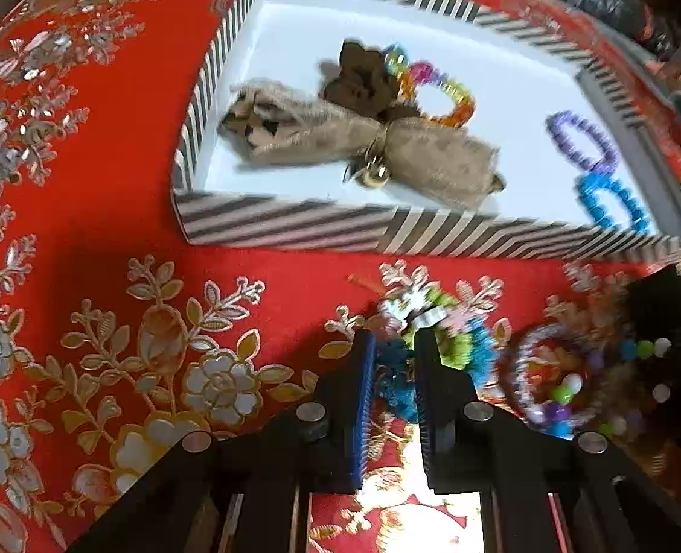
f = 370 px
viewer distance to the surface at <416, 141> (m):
0.154
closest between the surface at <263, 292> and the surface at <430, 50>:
surface at <263, 292>
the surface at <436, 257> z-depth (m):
0.165
